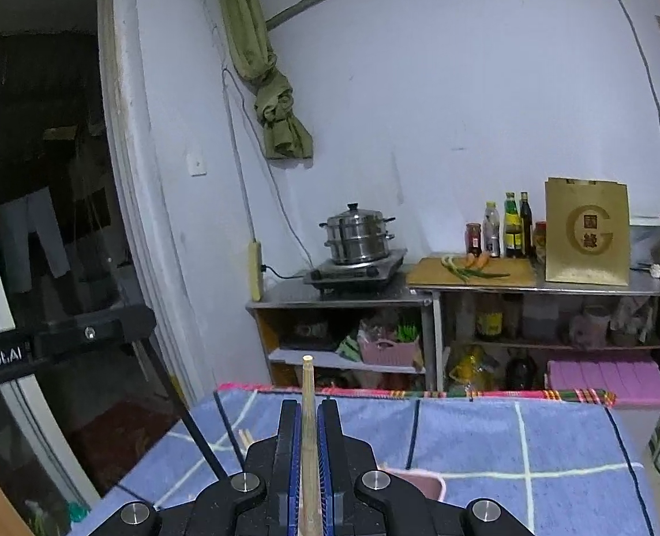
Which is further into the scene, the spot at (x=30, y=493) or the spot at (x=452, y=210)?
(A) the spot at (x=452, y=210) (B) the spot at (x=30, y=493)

A

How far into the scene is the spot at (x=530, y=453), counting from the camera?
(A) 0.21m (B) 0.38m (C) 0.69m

B

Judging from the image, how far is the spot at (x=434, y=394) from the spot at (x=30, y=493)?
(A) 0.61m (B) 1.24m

B

